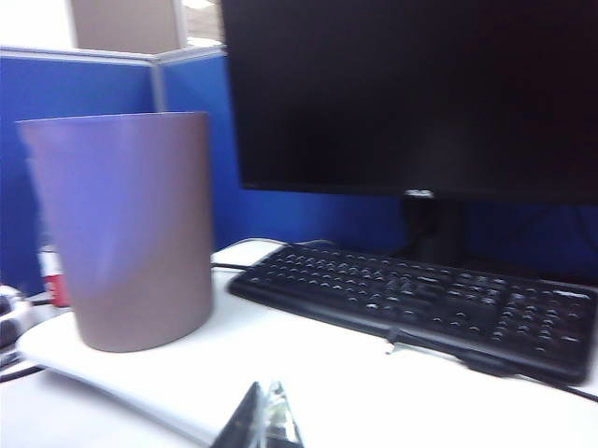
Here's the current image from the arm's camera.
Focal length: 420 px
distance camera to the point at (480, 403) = 35.7 centimetres.
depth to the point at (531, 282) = 49.8 centimetres.
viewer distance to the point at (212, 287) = 54.9 centimetres.
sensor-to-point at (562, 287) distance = 48.1 centimetres.
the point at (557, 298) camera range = 46.1 centimetres.
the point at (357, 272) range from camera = 57.9 centimetres.
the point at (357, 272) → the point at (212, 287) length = 19.4 centimetres.
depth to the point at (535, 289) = 48.2 centimetres.
